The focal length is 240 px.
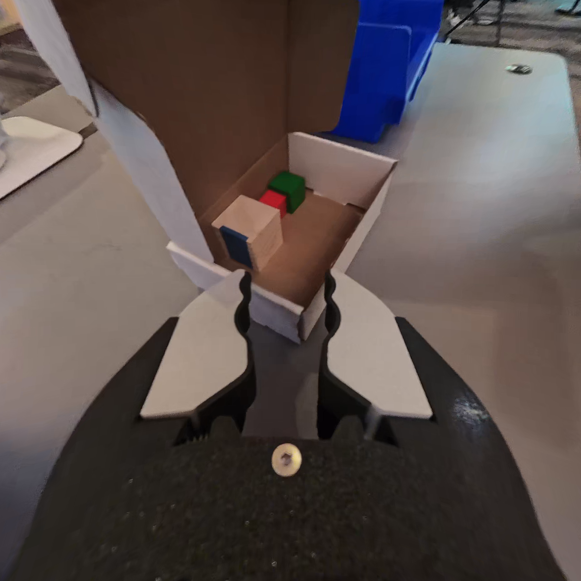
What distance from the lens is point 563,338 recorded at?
0.173 m

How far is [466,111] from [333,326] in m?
0.399

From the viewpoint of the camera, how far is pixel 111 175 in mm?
289

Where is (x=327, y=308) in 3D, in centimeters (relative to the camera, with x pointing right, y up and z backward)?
(1.5, -0.7, -10.0)

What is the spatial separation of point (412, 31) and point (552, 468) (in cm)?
50.0

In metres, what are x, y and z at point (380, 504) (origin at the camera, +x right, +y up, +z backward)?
(0.016, -0.038, -0.043)

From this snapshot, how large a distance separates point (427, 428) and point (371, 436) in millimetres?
15

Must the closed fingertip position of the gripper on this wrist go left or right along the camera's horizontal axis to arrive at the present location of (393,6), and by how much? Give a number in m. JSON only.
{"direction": "right", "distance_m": 0.140}

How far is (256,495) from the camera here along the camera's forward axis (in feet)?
0.145

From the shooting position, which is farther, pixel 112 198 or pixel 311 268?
pixel 112 198

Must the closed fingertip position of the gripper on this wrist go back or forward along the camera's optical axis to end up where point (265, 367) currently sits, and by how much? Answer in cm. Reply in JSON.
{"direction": "forward", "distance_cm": 2.9}

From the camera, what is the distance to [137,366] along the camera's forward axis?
0.073 meters

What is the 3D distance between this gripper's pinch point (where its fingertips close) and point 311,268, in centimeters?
7.0

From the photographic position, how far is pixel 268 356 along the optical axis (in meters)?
0.176

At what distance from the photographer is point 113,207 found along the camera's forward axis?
10.29 inches

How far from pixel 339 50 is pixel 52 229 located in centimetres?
30.5

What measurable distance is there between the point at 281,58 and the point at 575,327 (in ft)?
0.934

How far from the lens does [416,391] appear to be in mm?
66

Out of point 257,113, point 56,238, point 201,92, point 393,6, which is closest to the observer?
point 201,92

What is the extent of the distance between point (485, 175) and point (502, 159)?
0.039 m

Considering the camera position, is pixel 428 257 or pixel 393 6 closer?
pixel 428 257

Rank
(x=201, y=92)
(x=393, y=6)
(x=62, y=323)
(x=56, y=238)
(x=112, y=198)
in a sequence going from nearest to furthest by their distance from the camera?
(x=201, y=92)
(x=62, y=323)
(x=56, y=238)
(x=112, y=198)
(x=393, y=6)

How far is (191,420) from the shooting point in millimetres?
61

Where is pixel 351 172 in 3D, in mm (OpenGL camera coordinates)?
(55, 106, -219)

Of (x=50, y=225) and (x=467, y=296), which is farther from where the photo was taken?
(x=50, y=225)

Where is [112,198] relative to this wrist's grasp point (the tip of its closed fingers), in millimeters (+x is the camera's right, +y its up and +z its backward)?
(-195, 92, -126)

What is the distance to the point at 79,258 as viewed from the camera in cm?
22.8
